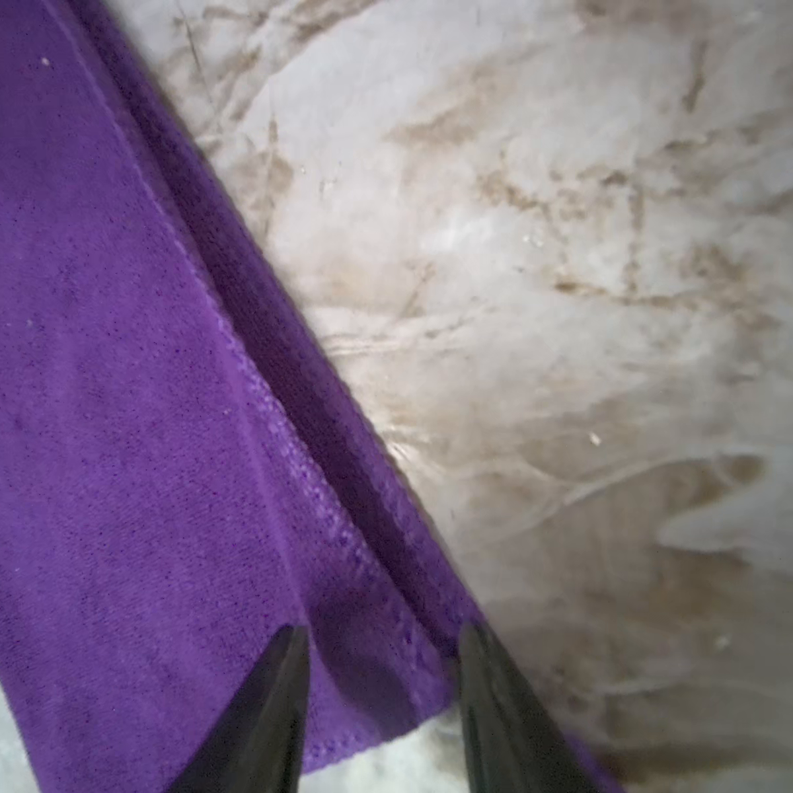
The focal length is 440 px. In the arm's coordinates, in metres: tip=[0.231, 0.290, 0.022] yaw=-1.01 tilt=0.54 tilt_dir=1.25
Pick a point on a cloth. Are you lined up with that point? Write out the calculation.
Cloth: pixel (164, 497)
Going straight down, the gripper lands at: (395, 635)
Gap right in the image ≈ -0.066 m
Gap up in the image ≈ 0.023 m
Image right, in the arm's axes = (cos(yaw), sin(yaw)) = (cos(-1.01), sin(-1.01)) = (0.532, -0.847)
Image up, in the arm's axes = (-sin(yaw), cos(yaw)) = (0.847, 0.532)
Move = gap right × image right + gap up × image up = -0.066 × (0.532, -0.847) + 0.023 × (0.847, 0.532) = (-0.016, 0.068) m
New position = tip + move = (0.231, 0.290) + (-0.016, 0.068) = (0.215, 0.358) m
Length of the move = √((-0.016)² + 0.068²) = 0.070 m
Lined up (within 0.02 m)? 0.070 ≥ 0.02, so no
